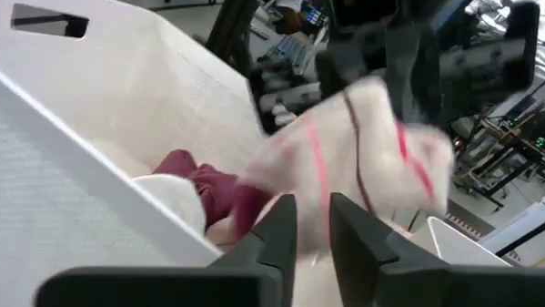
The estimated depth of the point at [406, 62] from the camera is 15.6cm.
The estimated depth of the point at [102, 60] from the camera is 37.7cm.
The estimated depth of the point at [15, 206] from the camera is 17.8cm.
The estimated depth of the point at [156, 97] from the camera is 45.1cm.
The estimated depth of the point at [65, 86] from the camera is 35.7cm.
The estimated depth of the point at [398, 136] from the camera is 12.5cm.
